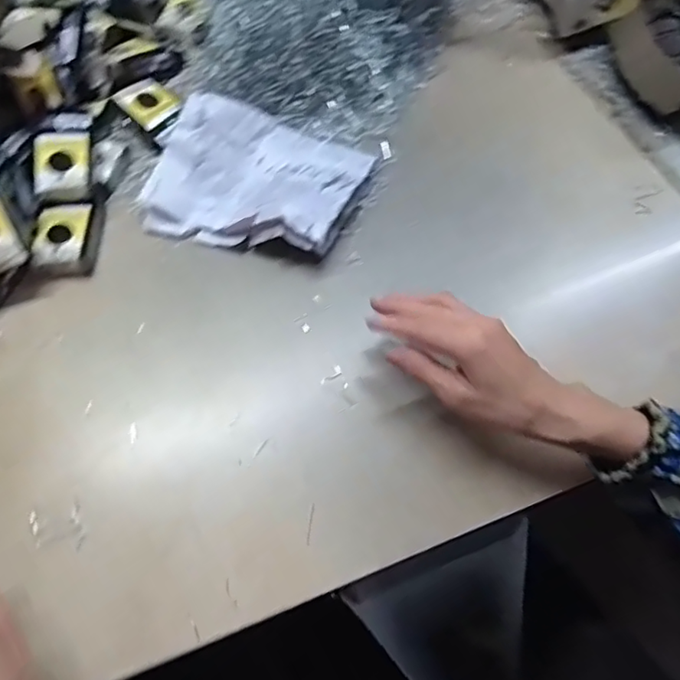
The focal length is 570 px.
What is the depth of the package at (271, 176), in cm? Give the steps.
Edges: (161, 152), (342, 228)
True size ≈ 18.6 cm
Apparent size = √((342 - 161)² + (228 - 152)²) = 196 px
Distance from the camera = focal length × true size / apparent size = 570 × 18.6 / 196 = 54.1 cm
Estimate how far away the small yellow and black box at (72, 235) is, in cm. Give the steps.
Edges: (32, 239), (101, 239)
True size ≈ 6.4 cm
Apparent size = 101 - 32 = 69 px
Distance from the camera = focal length × true size / apparent size = 570 × 6.4 / 69 = 52.9 cm
